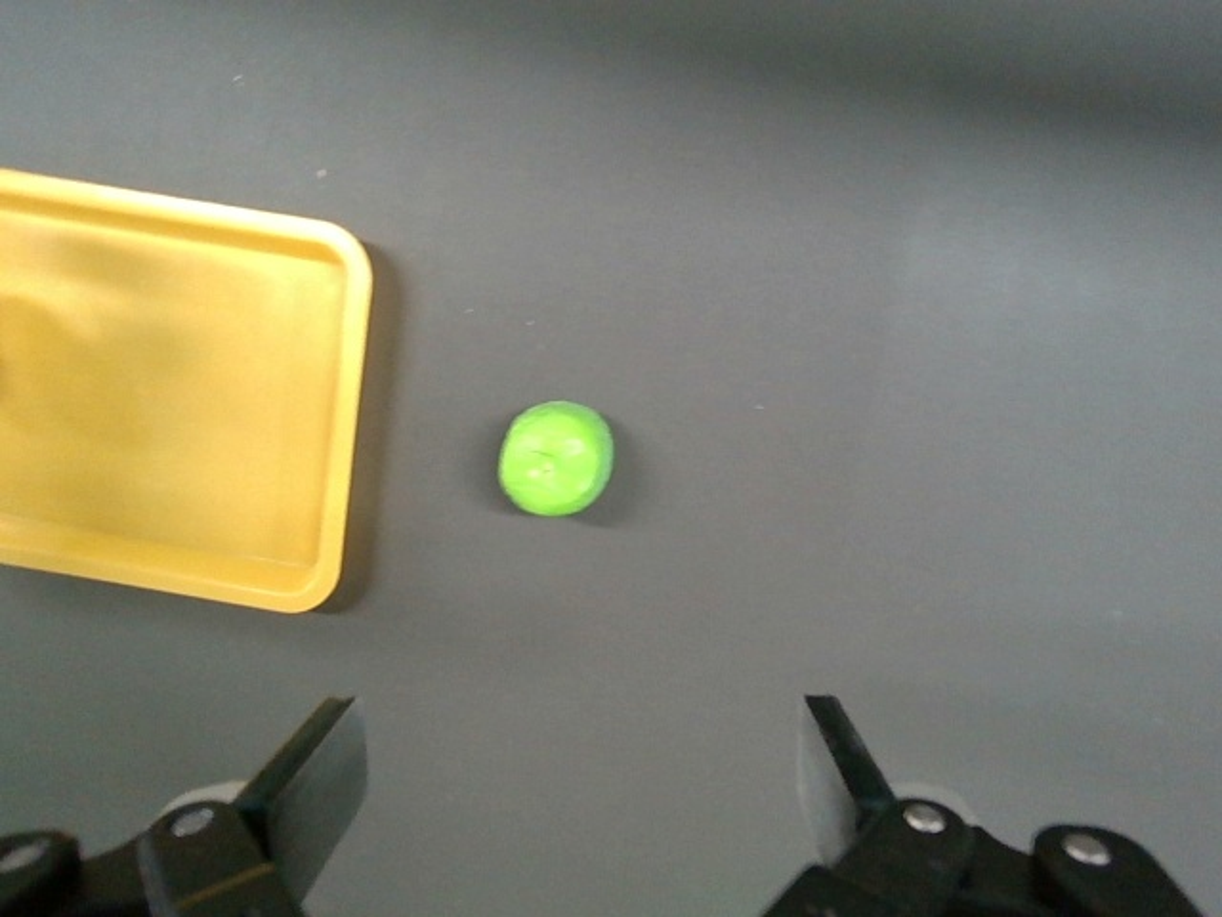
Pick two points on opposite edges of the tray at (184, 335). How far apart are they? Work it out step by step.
Real size ≈ 26.7 cm
Opposite edges: (146, 586), (189, 201)
Size in the image = sqrt((189 - 146)^2 + (586 - 201)^2) = 387 px
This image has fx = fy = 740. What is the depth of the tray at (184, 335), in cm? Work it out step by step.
Distance from the camera = focal length * real size / size in the image = 740 * 26.7 / 387 = 51.1 cm
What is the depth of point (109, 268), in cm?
50.7
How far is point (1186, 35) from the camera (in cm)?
46.0
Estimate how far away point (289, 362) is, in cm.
51.1
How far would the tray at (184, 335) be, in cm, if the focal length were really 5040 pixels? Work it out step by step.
Distance from the camera = focal length * real size / size in the image = 5040 * 26.7 / 387 = 347.7 cm
